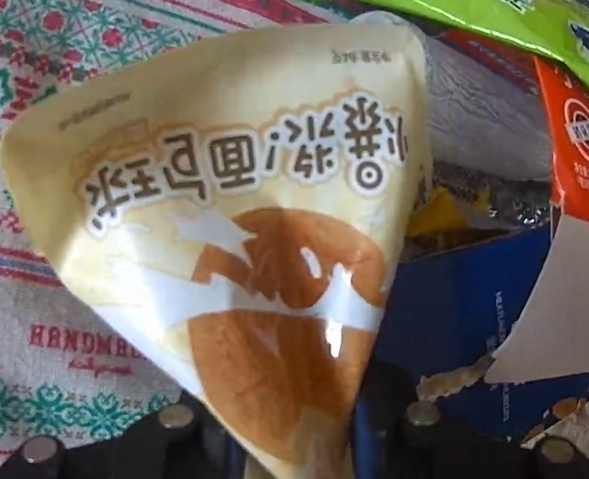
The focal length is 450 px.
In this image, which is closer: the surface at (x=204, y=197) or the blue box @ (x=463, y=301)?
The surface at (x=204, y=197) is closer to the camera.
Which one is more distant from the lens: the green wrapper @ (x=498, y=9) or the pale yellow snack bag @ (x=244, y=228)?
Probably the green wrapper.
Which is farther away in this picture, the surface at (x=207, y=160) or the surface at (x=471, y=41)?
the surface at (x=471, y=41)
